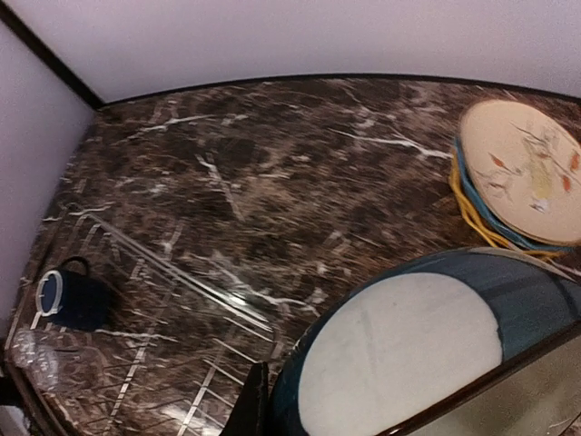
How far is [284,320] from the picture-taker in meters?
0.354

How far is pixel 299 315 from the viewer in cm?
35.1

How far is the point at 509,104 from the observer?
0.295 meters

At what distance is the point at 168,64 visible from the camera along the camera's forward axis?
1.947 ft

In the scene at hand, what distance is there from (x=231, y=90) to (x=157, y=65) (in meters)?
0.207

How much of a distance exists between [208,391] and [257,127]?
0.401 meters

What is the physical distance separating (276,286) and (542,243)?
0.989 ft

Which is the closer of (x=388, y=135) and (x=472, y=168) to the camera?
(x=472, y=168)

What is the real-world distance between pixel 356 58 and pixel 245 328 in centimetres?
45.4

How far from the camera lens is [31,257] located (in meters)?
0.589

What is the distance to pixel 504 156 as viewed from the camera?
281 mm

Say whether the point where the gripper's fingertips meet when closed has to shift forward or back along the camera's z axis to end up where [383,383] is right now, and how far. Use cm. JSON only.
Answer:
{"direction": "back", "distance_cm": 4.4}

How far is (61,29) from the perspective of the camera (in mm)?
512

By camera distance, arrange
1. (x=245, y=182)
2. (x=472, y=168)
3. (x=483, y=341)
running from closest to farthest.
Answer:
1. (x=483, y=341)
2. (x=472, y=168)
3. (x=245, y=182)

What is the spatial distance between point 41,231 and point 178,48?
0.544 metres

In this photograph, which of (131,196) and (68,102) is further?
(68,102)

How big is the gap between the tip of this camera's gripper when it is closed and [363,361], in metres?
0.048

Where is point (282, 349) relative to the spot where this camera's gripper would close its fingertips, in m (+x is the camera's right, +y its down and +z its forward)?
(0.001, 0.099, 0.246)

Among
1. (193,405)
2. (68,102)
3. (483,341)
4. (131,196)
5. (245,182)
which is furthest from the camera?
(68,102)

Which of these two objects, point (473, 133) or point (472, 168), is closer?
point (472, 168)

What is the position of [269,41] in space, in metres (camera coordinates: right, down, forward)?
(-0.022, -0.311, 0.486)

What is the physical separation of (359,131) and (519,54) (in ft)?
0.993

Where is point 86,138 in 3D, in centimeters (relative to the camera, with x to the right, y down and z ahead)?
(-52.0, -21.3, 69.9)

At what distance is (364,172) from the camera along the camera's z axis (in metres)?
0.401

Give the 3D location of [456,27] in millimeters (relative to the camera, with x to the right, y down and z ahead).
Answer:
(259, -283, 352)

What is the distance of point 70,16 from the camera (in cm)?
47.3

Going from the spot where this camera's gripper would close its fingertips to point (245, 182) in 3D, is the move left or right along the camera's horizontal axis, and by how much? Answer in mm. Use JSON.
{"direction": "left", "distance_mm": 54}
